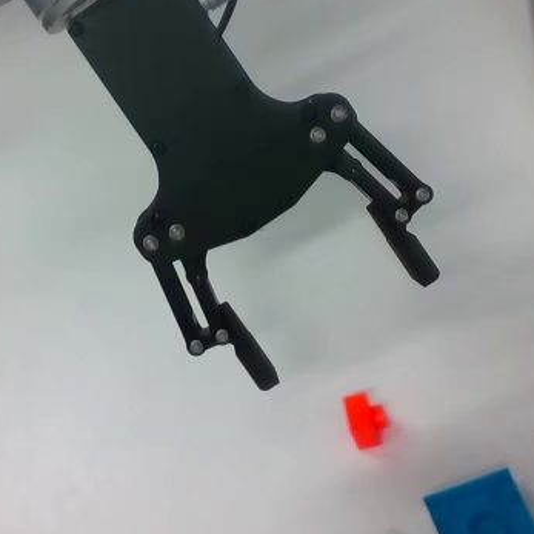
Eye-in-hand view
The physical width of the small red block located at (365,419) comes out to 16 millimetres.
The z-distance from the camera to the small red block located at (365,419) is 355 millimetres.
